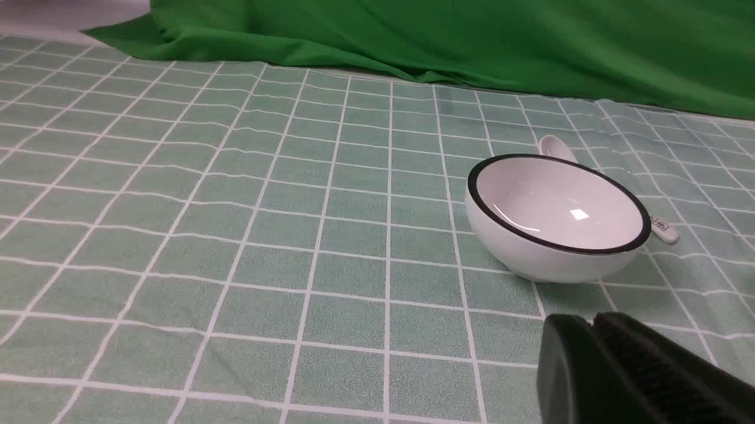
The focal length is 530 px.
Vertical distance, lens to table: 8.7 inches
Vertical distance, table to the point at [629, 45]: 2.5 inches
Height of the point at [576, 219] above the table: 1.1 inches
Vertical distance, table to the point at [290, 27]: 1.4 inches
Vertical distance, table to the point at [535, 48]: 1.9 inches
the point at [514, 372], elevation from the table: 0.0 inches
